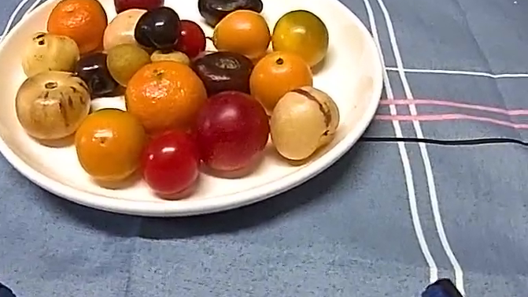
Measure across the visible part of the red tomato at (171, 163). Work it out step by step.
Real span ≈ 2.8 cm
Edges: (142, 163), (198, 163)
Span in the image = 198 − 142 = 56 px
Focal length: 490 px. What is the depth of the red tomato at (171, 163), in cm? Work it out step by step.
Distance = focal length × real span / span in the image = 490 × 2.8 / 56 = 24.5 cm
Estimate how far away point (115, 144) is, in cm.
24.1
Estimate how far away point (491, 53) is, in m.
0.333
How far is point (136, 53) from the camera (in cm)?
28.4
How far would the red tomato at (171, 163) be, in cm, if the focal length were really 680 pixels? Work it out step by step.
Distance = focal length × real span / span in the image = 680 × 2.8 / 56 = 34.0 cm
